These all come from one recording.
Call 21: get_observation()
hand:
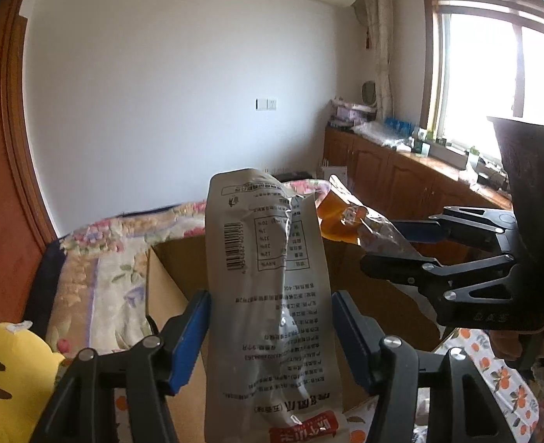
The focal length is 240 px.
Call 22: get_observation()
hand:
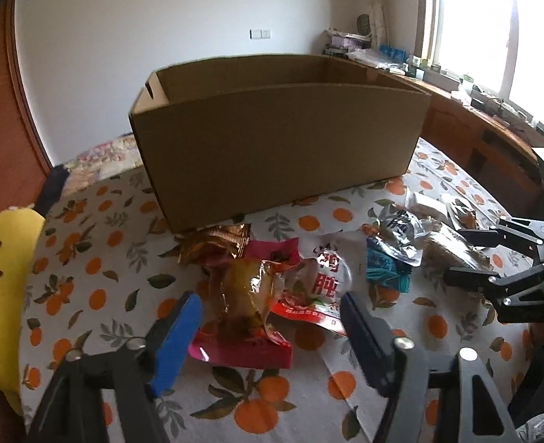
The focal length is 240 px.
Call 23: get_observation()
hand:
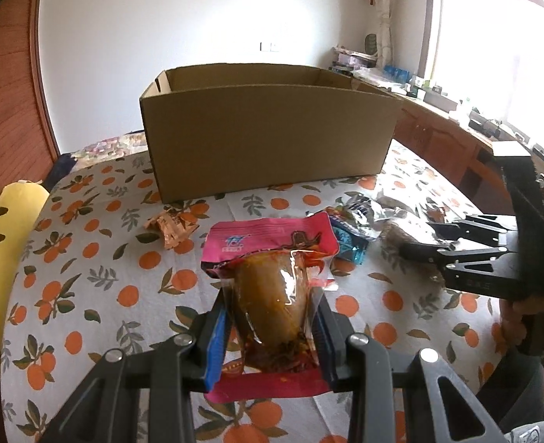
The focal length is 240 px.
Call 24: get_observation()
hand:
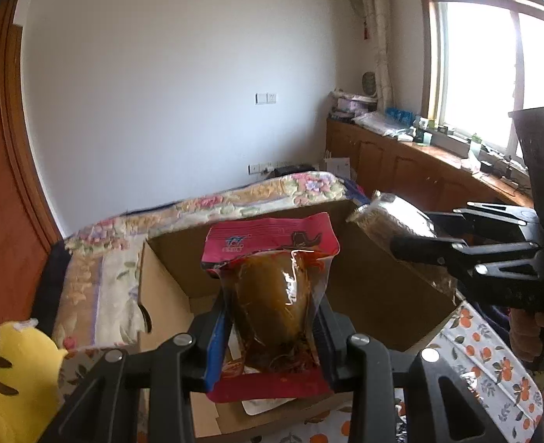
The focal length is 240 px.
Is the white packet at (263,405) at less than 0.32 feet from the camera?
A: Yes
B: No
B: No

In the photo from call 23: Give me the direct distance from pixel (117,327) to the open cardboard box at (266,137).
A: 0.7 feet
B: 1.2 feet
A: 0.7 feet

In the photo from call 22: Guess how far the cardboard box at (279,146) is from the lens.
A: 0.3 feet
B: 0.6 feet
B: 0.6 feet

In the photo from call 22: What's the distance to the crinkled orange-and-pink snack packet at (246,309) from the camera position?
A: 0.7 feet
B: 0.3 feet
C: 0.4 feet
C: 0.4 feet

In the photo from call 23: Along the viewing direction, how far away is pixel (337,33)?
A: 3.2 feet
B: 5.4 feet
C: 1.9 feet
B: 5.4 feet

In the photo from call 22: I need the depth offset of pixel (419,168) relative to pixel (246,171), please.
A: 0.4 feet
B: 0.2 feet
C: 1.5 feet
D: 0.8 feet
A: 0.4 feet

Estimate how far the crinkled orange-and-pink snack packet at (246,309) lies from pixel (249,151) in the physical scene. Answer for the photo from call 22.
0.4 feet

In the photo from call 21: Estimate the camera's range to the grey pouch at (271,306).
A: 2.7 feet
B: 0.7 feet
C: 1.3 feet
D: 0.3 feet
D: 0.3 feet

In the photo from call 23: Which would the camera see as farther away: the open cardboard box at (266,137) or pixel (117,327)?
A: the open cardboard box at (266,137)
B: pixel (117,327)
A: the open cardboard box at (266,137)

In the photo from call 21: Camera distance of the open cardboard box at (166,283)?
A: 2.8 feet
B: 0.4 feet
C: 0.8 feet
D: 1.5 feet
C: 0.8 feet

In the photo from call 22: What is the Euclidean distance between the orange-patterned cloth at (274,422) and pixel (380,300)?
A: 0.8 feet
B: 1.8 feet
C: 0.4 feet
C: 0.4 feet

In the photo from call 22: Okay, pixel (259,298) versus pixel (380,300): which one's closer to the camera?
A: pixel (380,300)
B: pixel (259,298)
B: pixel (259,298)

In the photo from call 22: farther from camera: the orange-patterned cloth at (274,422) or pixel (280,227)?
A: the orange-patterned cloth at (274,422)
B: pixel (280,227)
B: pixel (280,227)

